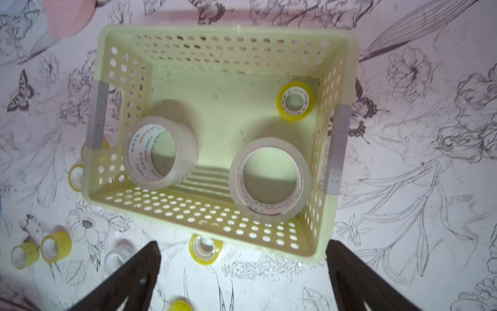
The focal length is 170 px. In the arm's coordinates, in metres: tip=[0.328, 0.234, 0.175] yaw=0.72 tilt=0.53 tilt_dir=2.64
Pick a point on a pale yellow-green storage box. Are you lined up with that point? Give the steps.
Pale yellow-green storage box: at (204, 77)
Spot straight below the gripper: (267, 194)
Error right in the picture: about -0.098 m
Error up in the picture: about 0.167 m
Picture right, in the arm's axes = (cos(yaw), sin(yaw)) = (cos(0.72), sin(0.72)) = (0.752, 0.659)
Picture up, in the arm's axes = (-sin(yaw), cos(yaw)) = (-0.659, 0.752)
Move = error right * picture right + error up * picture up = -0.098 * (0.752, 0.659) + 0.167 * (-0.659, 0.752) = (-0.184, 0.061) m
New position = tip + move = (0.328, 0.234) + (-0.184, 0.061) = (0.144, 0.295) m
Length of the move = sqrt((-0.184)^2 + 0.061^2) = 0.194 m
Lined up (within 0.02 m)? 0.194 >= 0.02, so no
